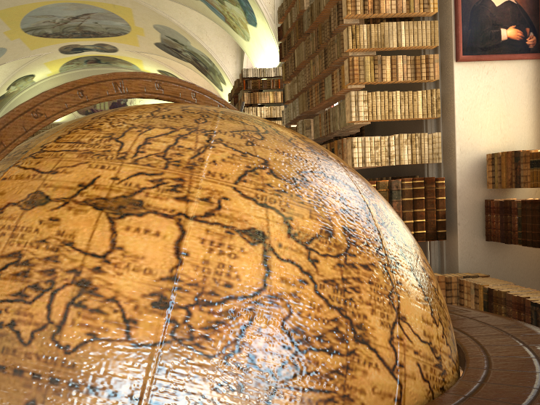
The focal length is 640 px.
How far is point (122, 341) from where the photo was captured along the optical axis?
0.64 meters

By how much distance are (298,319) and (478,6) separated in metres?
6.05

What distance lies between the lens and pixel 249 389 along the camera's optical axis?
65 cm

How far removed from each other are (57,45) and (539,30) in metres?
22.6

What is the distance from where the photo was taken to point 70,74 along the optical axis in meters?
30.3

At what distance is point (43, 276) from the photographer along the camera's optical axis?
2.22ft

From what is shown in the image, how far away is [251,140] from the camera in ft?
2.80

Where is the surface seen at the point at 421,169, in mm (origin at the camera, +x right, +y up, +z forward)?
(1538, 332, 6705)

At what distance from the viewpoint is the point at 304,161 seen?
86cm

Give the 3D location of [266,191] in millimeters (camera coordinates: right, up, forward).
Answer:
(-4, 12, 771)

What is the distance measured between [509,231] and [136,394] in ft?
18.1

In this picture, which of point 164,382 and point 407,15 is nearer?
point 164,382

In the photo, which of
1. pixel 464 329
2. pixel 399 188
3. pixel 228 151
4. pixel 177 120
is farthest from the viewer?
pixel 399 188

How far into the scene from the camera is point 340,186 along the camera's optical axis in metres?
0.86

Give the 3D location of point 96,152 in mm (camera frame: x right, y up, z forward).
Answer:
(-215, 62, 792)

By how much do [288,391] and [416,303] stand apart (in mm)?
243

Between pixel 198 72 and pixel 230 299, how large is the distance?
83.5ft

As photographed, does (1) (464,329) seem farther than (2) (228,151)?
Yes

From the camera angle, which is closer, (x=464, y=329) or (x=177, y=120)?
(x=177, y=120)

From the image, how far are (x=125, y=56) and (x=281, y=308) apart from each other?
28.8 meters

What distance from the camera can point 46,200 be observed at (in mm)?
739

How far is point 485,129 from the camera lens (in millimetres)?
6158

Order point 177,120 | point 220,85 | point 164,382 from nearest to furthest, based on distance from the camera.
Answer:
point 164,382 → point 177,120 → point 220,85
